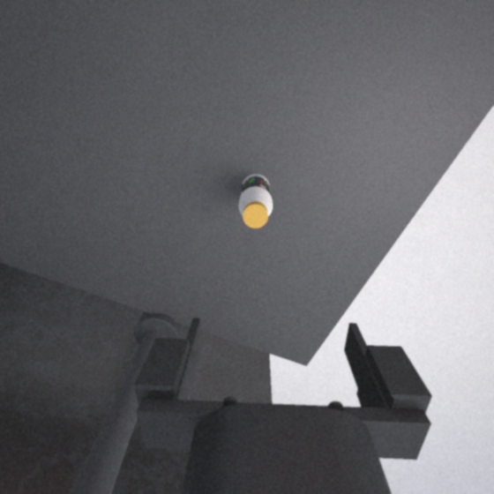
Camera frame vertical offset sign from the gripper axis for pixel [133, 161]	up
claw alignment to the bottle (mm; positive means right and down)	[-12, -5]
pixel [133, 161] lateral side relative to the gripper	left
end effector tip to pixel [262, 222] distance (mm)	218
